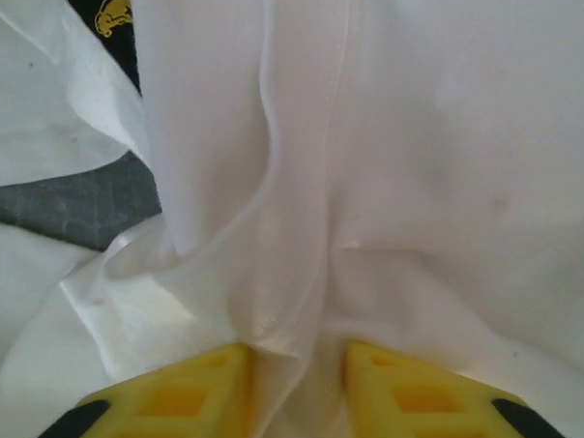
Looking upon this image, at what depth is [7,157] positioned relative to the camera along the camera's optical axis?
0.162 meters

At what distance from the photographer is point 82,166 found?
0.160 meters

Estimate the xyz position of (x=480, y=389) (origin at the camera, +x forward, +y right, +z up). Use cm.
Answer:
(6.7, 3.4, -3.1)

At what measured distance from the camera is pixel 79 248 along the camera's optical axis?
6.38 inches

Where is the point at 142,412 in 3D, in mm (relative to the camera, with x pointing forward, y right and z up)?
(63, -25, -32)

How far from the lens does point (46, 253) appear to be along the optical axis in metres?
0.163

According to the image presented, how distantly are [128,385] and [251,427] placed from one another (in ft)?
0.107

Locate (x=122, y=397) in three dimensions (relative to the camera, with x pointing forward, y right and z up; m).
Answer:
(0.066, -0.029, -0.031)

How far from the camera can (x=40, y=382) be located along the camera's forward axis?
0.548ft

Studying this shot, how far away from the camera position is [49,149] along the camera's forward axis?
160 millimetres

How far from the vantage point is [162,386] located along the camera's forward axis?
71mm

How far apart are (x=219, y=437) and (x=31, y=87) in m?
0.166

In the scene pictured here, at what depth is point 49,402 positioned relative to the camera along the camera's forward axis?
16.8 centimetres

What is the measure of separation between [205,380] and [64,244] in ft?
0.405

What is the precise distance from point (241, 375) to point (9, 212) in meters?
0.146

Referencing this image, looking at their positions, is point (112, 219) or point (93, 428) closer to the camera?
point (93, 428)

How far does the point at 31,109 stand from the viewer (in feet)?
0.524

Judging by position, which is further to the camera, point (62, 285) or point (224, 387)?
point (62, 285)

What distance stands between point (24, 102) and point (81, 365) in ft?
0.376

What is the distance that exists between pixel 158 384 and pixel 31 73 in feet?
0.500

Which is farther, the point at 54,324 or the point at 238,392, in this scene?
the point at 54,324
